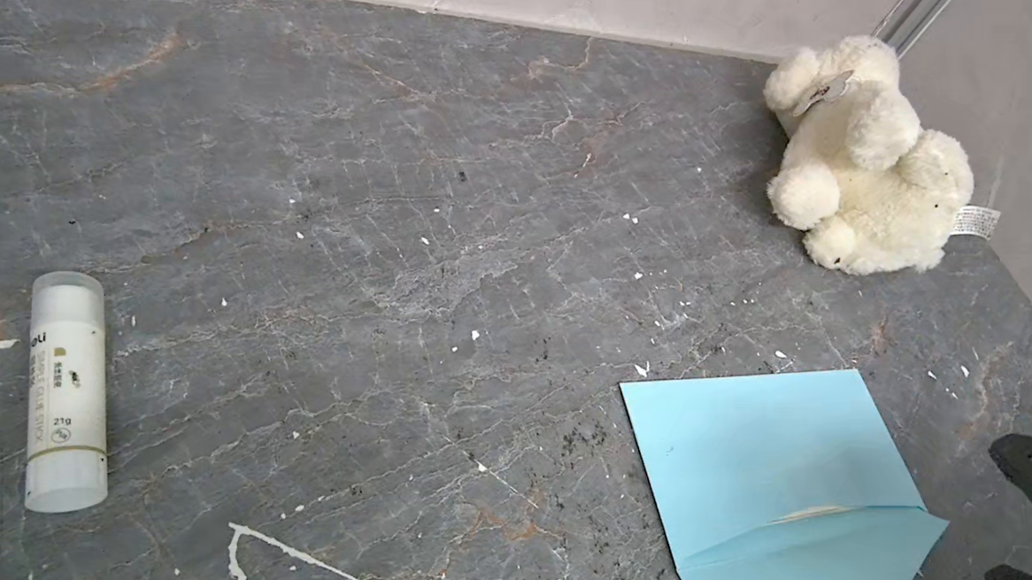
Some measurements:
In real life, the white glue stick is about 3.9 in long.
